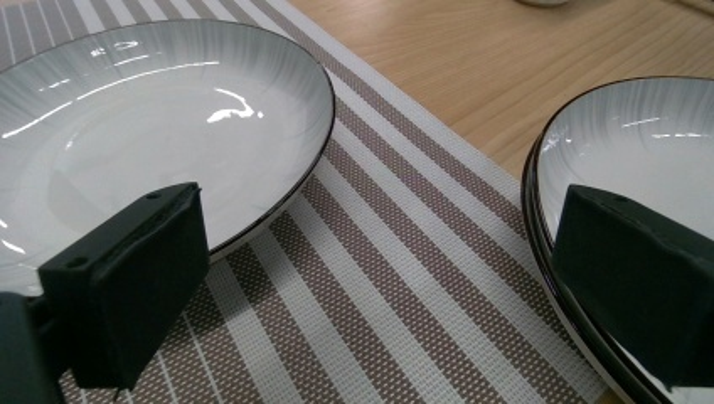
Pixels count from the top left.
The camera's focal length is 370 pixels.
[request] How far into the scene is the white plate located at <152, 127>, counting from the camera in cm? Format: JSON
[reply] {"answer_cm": 20.1}
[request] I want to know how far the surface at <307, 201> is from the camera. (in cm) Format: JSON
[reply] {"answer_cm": 17.6}
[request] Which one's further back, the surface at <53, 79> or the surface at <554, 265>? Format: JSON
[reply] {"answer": "surface at <53, 79>"}
